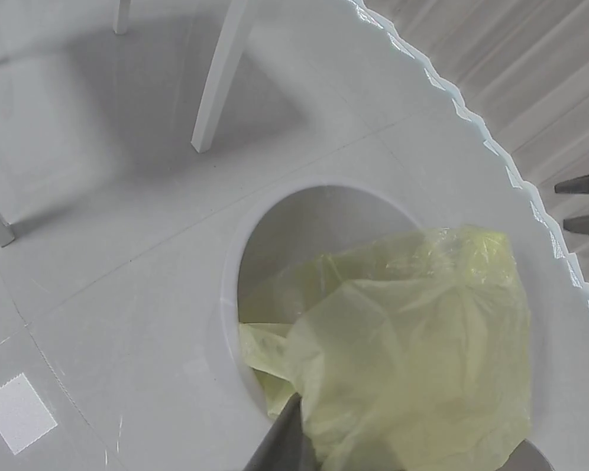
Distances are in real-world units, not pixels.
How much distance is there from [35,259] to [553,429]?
121.3cm

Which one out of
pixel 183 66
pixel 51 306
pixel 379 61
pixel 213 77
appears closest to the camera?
pixel 51 306

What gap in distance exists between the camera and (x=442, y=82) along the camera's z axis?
3.811 ft

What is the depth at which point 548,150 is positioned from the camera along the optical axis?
96.2 centimetres

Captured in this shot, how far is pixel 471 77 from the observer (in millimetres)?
1070

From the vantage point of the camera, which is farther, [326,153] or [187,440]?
[326,153]

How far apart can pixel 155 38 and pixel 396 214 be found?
655mm

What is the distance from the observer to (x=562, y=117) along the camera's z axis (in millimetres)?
869

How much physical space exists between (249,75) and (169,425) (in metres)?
0.68

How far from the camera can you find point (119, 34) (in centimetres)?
54.4

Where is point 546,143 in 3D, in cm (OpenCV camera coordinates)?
(99.9, -37.0, 95.9)

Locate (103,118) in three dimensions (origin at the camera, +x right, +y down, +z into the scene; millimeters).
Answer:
(-325, -195, 455)

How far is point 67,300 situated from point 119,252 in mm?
93

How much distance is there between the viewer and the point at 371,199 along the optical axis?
0.29 metres

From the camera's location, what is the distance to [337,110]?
0.73 m

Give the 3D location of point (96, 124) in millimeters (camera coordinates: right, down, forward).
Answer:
(-332, -182, 446)

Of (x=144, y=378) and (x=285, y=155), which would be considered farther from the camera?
(x=285, y=155)

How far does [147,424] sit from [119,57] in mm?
640

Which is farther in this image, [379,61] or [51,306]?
[379,61]

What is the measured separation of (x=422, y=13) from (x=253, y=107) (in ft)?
3.38

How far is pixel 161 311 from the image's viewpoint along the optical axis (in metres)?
0.38

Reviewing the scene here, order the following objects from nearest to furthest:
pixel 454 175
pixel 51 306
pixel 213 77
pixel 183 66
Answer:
pixel 51 306
pixel 213 77
pixel 183 66
pixel 454 175

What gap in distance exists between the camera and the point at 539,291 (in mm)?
824
